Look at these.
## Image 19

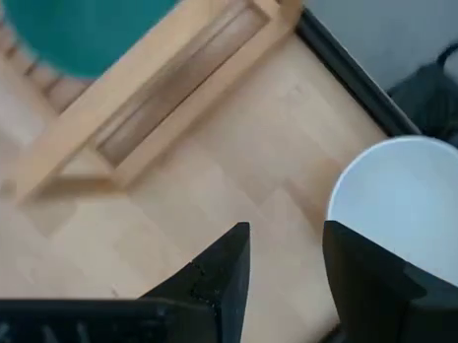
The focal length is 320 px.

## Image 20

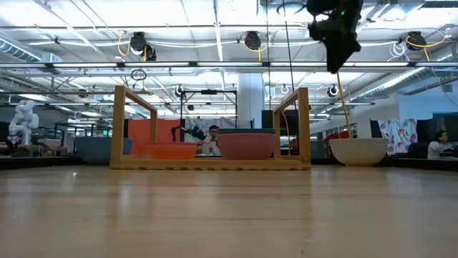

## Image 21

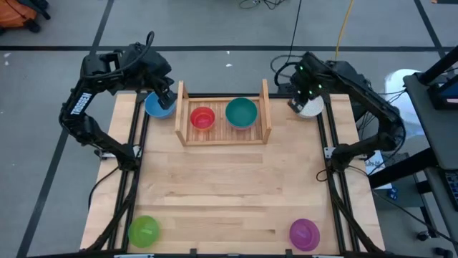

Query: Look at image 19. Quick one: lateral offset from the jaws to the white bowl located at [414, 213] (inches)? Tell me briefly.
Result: For the white bowl located at [414, 213]: 5.9 inches to the right.
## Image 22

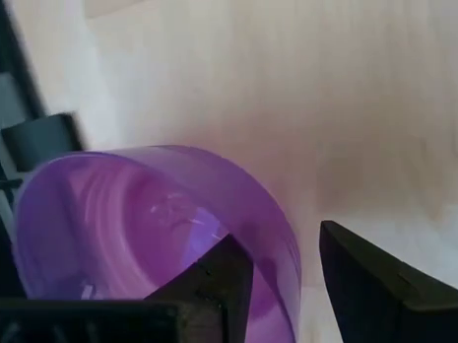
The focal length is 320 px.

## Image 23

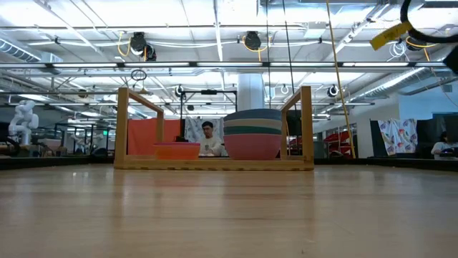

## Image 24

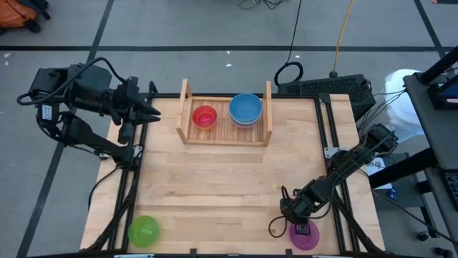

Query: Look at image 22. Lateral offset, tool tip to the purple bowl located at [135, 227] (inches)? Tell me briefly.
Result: About 2.8 inches to the left.
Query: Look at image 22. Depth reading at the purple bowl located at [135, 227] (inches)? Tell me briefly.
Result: Around 6.3 inches.
